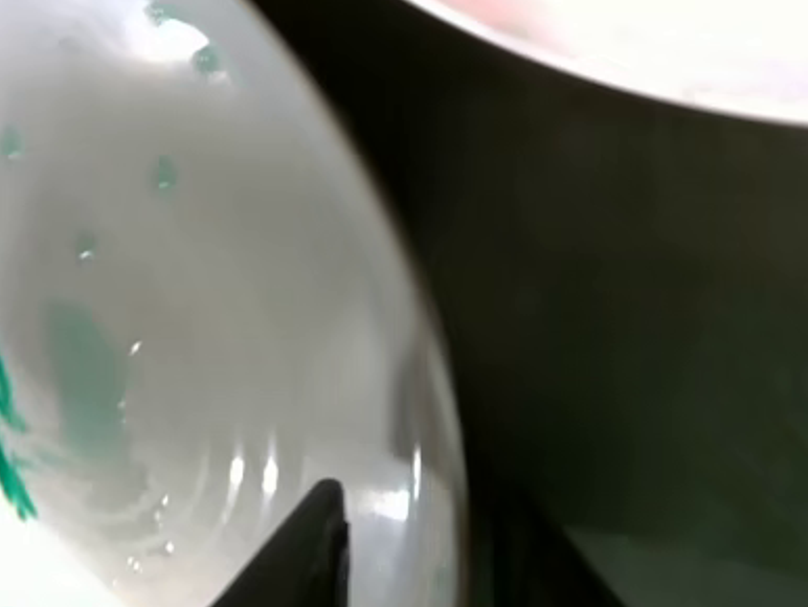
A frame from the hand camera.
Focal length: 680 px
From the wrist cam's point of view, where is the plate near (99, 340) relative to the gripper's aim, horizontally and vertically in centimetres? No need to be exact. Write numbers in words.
left six centimetres, then up zero centimetres

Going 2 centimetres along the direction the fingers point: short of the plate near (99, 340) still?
yes

